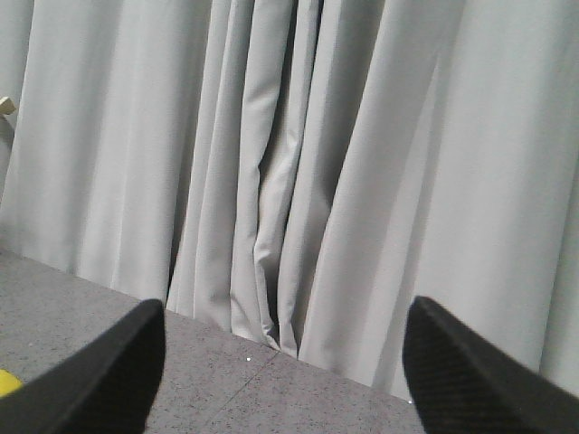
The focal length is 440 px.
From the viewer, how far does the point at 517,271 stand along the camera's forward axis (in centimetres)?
51.1

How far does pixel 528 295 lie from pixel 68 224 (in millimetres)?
716

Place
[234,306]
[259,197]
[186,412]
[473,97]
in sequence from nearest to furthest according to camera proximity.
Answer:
1. [186,412]
2. [473,97]
3. [259,197]
4. [234,306]

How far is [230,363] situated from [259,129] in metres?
0.312

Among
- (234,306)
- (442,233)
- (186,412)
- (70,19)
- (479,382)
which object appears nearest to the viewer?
(479,382)

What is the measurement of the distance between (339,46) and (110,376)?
1.761ft

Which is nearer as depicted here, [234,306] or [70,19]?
[234,306]

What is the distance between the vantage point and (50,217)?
2.560ft

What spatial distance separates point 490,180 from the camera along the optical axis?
0.518m

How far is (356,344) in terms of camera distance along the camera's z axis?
0.614m

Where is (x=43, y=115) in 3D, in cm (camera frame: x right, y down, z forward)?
(-41.8, -15.4, 75.1)

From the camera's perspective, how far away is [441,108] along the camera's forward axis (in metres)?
0.544

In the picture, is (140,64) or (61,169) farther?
(61,169)

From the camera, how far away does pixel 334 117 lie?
578 millimetres

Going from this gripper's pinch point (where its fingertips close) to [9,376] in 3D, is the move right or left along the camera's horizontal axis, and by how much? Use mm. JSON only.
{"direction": "left", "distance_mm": 223}

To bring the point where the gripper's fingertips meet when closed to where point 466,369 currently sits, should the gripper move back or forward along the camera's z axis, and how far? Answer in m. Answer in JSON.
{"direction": "back", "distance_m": 0.033}

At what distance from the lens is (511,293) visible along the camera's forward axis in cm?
51.5

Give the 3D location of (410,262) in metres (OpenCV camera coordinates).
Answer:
(0.156, 0.074, 0.588)

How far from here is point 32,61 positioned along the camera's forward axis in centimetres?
73.7

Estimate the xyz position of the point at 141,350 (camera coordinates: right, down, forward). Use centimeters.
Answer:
(-3.3, 3.1, 9.6)

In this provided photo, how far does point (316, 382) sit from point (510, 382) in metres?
0.536

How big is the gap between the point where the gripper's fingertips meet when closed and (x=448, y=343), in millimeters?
41

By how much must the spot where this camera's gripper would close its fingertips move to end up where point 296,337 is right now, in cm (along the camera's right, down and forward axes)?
(0.4, 15.4, 51.5)

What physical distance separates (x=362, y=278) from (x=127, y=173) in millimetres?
400

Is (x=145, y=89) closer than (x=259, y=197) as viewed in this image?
No

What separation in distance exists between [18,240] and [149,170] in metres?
0.328

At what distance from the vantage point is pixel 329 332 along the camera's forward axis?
23.98 inches
